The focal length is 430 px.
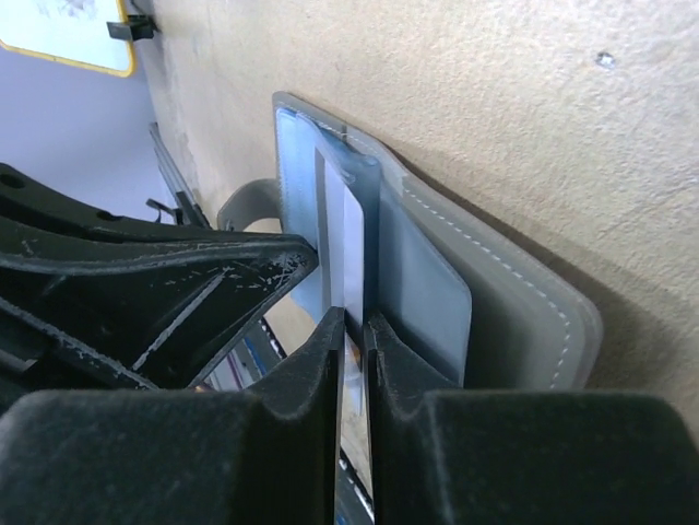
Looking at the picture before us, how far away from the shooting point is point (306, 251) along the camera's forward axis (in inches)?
6.68

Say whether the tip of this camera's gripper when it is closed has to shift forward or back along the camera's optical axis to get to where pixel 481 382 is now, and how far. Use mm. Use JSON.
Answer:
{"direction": "back", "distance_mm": 38}

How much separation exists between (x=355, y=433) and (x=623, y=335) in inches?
6.79

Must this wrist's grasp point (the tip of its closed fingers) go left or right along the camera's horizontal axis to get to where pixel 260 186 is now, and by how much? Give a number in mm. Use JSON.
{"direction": "left", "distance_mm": 45}

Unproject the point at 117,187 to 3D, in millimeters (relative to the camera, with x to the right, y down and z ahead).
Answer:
(-383, -129, 681)

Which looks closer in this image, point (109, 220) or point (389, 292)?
point (389, 292)

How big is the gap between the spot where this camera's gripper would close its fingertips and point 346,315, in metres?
0.002

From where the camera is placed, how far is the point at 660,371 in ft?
0.235

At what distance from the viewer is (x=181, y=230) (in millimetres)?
167

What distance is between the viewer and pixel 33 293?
0.139 metres

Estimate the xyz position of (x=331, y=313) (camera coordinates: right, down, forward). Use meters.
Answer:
(-0.008, 0.014, 0.134)

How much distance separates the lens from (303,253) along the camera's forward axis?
169 millimetres

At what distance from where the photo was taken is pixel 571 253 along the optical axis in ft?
0.265

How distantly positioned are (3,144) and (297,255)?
63.0cm

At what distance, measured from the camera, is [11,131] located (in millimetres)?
570

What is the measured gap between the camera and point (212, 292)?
0.164m

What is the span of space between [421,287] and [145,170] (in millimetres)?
694

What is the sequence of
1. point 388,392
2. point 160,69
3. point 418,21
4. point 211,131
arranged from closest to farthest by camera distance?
point 388,392 < point 418,21 < point 211,131 < point 160,69

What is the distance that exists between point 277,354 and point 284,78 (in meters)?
0.206

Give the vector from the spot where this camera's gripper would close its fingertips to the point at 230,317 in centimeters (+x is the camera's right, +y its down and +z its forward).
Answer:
(-4.9, 0.4, 2.2)

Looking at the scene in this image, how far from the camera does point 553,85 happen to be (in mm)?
75

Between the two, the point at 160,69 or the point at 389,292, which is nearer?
the point at 389,292

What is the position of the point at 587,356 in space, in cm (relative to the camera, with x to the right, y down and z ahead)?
(4.3, 1.6, 7.9)

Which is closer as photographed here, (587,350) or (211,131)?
(587,350)

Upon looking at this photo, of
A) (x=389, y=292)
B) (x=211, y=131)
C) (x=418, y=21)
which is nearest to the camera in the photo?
(x=418, y=21)

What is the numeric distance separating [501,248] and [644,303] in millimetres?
28

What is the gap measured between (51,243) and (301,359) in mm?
102
